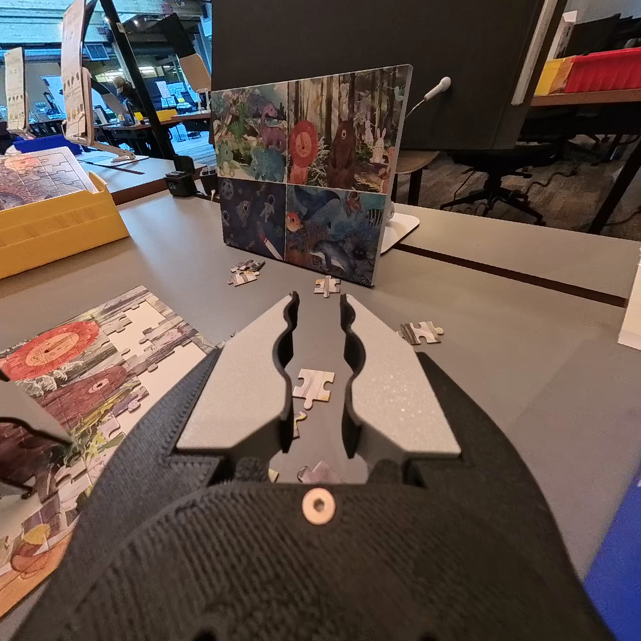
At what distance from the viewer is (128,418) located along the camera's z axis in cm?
24.3

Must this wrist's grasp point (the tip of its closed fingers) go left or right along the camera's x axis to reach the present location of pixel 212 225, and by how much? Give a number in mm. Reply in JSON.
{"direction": "left", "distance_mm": 230}

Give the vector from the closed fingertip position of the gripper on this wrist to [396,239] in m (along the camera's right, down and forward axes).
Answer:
(0.124, -0.117, 0.285)

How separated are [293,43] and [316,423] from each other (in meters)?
0.457

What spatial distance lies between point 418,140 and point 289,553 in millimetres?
360

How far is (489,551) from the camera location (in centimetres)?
4.5

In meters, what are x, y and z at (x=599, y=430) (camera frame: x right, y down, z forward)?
(0.203, 0.080, 0.196)

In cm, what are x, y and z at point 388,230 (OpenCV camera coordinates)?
(11.8, -15.6, 46.7)

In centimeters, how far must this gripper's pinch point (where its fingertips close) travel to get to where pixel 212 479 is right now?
10.9

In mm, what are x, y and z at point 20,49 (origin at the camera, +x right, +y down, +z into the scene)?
(-1804, -1633, 1619)

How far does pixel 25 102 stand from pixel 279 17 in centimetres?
241.8

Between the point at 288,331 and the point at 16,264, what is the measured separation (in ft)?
2.167

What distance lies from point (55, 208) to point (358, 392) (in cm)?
66.4

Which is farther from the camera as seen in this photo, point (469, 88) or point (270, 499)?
point (469, 88)

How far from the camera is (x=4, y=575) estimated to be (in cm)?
16.8

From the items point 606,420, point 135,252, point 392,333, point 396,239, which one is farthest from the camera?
point 135,252

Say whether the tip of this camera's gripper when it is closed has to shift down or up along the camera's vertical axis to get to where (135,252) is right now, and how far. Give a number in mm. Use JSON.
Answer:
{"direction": "up", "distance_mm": 116}

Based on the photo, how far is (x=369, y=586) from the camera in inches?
1.61

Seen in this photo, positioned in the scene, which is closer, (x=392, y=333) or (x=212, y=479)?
(x=212, y=479)

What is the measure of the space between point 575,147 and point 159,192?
402.9cm

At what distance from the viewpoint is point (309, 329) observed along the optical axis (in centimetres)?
30.8

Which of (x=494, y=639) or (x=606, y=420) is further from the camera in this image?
(x=606, y=420)

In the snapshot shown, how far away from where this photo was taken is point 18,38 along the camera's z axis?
4781mm

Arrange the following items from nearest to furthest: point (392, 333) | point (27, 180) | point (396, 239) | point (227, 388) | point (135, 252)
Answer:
1. point (227, 388)
2. point (392, 333)
3. point (396, 239)
4. point (135, 252)
5. point (27, 180)

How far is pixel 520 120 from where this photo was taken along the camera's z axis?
24.6 centimetres

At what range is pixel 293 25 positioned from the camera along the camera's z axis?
33.8cm

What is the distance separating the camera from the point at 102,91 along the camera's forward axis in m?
3.565
